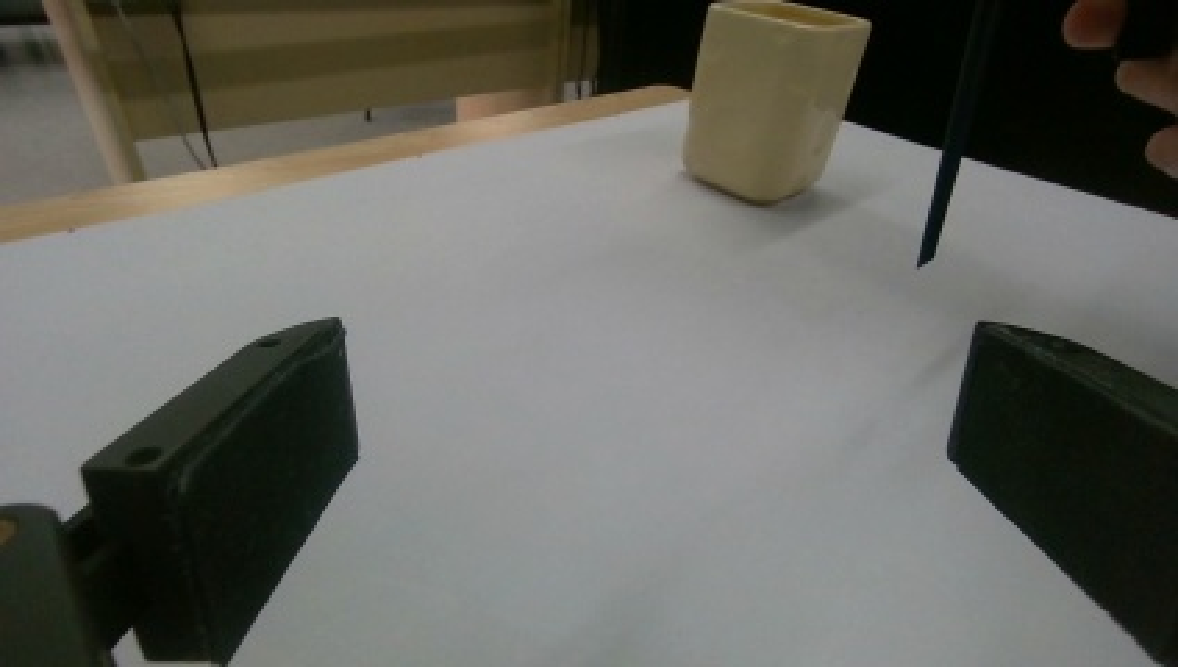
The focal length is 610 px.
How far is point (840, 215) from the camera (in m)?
0.406
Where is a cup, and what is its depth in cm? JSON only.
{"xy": [782, 48], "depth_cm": 34.6}
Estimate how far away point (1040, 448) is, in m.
0.079
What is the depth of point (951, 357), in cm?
28.6
